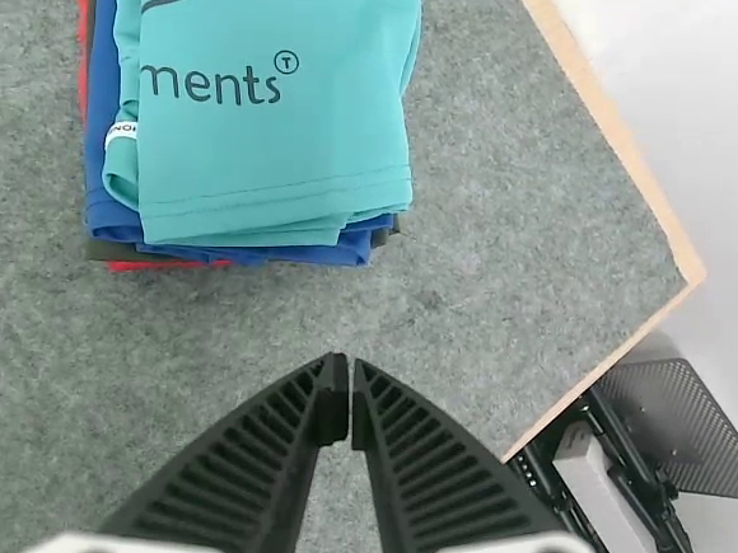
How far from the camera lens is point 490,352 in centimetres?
36.2

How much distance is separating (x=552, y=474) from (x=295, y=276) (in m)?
0.968

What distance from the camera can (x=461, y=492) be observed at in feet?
0.298

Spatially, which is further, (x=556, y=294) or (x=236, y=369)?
(x=556, y=294)

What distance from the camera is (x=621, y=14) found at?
545 mm

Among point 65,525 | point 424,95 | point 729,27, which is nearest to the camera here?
point 65,525

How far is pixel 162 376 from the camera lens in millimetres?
293

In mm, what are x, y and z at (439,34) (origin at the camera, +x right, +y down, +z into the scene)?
(48, -165, 393)

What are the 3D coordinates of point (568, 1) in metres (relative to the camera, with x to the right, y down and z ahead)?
(0.178, -0.246, 0.511)

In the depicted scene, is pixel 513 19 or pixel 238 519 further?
pixel 513 19

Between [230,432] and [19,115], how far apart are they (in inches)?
10.39

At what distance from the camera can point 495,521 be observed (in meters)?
0.084

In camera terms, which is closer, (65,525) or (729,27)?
(65,525)

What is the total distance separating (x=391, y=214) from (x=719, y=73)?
47.6 centimetres

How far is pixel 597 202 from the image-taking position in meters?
0.414

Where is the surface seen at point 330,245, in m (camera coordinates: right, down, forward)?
(-0.019, -0.015, 0.275)

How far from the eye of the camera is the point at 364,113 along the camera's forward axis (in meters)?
0.265

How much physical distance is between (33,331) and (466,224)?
249 millimetres

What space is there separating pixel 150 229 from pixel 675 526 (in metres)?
1.118

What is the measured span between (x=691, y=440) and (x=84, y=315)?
971 mm

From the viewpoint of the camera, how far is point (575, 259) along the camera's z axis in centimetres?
39.8

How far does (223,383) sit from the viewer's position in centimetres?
30.2

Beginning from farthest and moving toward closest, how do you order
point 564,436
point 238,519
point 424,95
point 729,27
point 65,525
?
point 564,436
point 729,27
point 424,95
point 65,525
point 238,519
